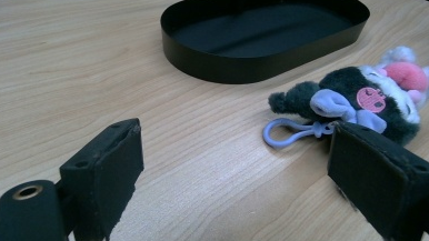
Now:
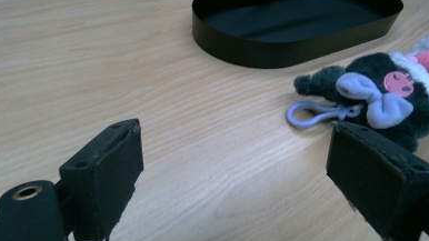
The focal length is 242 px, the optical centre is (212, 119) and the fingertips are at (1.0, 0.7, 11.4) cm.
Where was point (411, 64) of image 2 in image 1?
[381, 79]
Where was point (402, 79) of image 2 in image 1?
[374, 94]
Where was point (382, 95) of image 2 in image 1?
[355, 112]
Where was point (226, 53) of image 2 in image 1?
[198, 70]
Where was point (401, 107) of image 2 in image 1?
[375, 124]
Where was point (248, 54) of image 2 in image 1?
[221, 71]
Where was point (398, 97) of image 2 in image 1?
[371, 113]
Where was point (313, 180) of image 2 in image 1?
[294, 205]
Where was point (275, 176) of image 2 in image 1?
[254, 202]
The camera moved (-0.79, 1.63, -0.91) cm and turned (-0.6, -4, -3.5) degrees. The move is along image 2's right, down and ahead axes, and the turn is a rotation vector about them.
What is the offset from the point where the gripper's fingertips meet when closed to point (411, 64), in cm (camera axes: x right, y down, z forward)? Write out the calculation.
Match in image 1: (381, 79)
Lens distortion: small
With the camera's turn undone = (381, 79) rotated by (0.6, 4, 3.5) degrees = (410, 86)
Parallax in y = 86 - 64 = 22 px
Pixels from centre = 86 - 119 = -33 px
Depth = (focal length * move down - pixels from centre * move ahead) / parallax = (242 * 1.63 - (-33) * (-0.91)) / 22 = (394.46 - 30.03) / 22 = 364.43 / 22 = 16.6 cm
Right of the camera = (x - centre x) * depth / focal length = (411 - 212) * 16.6 / 242 = 13.7 cm
Down from the camera = (y - centre y) * depth / focal length = (64 - 119) * 16.6 / 242 = -3.8 cm
Offset = (right, down, depth) - fingertips = (13.7, -3.8, 16.6) - (1.0, 0.7, 11.4) = (12.7, -4.5, 5.2) cm
Would closing now pinch that exact spot? no
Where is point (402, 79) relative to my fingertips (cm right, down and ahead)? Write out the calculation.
Match in image 1: (374, 94)
Lens distortion: small
With the camera's turn undone = (374, 94) rotated by (0.6, 4, 3.5) degrees = (401, 101)
Parallax in y = 101 - 79 = 22 px
Pixels from centre = 101 - 119 = -18 px
Depth = (focal length * move down - pixels from centre * move ahead) / parallax = (242 * 1.63 - (-18) * (-0.91)) / 22 = (394.46 - 16.38) / 22 = 378.08 / 22 = 17.2 cm
Right of the camera: about 13.7 cm
Down from the camera: about -2.9 cm
Offset = (right, down, depth) - fingertips = (13.7, -2.9, 17.2) - (1.0, 0.7, 11.4) = (12.7, -3.6, 5.8) cm
Would closing now pinch that exact spot? no
